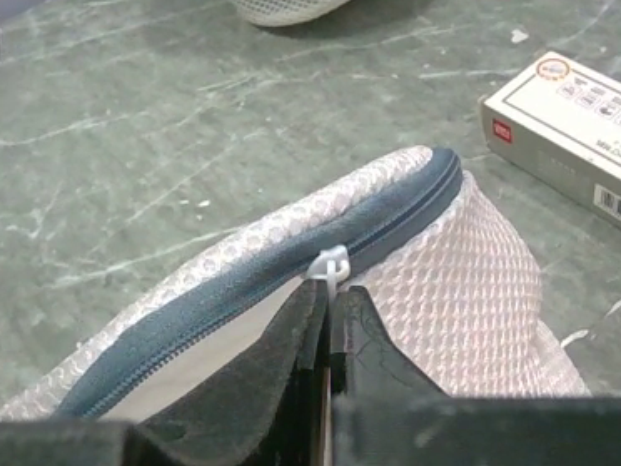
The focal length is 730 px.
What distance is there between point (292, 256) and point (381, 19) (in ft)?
1.245

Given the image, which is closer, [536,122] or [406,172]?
[406,172]

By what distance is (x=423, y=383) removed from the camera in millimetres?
90

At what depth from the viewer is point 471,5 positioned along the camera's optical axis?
47.8 cm

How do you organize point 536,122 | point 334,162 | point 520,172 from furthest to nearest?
point 334,162 → point 520,172 → point 536,122

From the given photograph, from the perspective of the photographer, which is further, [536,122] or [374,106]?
[374,106]

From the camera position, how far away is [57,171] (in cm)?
47.2

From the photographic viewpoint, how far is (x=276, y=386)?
90mm

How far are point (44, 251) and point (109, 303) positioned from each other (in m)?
0.065

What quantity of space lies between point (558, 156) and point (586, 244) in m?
0.045

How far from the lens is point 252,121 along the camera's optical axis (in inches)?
17.96

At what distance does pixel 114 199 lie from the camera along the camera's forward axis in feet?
1.451

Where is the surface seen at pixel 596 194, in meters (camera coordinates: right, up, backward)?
(0.138, 0.018, -0.339)

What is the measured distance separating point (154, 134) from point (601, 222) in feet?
0.916

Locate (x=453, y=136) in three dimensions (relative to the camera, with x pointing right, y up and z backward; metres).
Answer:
(0.082, 0.055, -0.408)

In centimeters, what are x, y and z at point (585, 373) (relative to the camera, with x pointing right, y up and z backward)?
(11.7, -6.0, -30.2)

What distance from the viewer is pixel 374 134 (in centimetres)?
42.3

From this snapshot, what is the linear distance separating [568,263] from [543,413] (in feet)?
1.064

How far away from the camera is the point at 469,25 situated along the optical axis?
46.5 cm

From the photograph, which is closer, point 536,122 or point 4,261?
point 536,122

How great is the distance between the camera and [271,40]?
506 millimetres

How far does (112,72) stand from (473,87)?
0.260 meters

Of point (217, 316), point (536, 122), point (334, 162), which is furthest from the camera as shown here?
point (334, 162)
